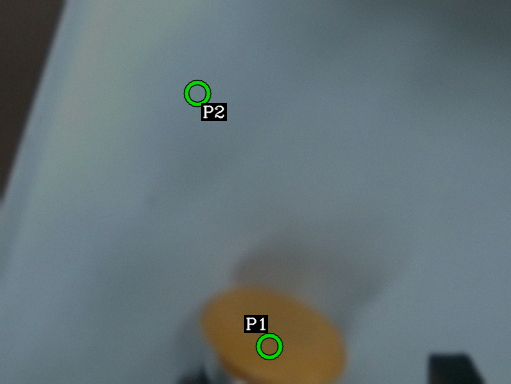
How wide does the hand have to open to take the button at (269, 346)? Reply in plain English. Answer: The button at (269, 346): about 3.7 centimeters.
